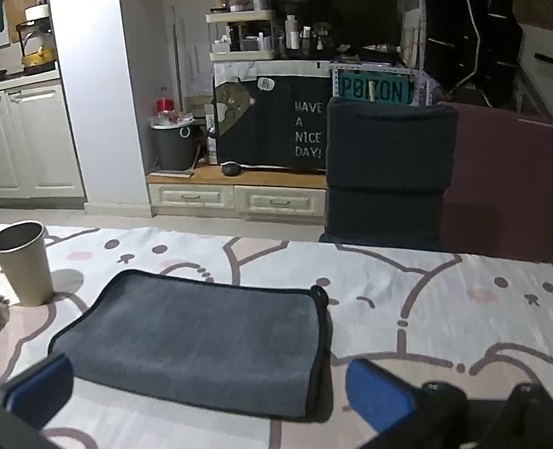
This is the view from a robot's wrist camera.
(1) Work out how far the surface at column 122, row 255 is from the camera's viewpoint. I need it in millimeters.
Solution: approx. 636 mm
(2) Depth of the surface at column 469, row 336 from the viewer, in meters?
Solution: approx. 0.47 m
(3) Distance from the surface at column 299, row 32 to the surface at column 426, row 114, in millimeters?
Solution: approx. 1064 mm
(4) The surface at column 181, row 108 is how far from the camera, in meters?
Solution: approx. 2.49 m
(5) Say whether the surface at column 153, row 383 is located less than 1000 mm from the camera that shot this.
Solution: yes
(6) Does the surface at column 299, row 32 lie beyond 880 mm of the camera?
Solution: yes
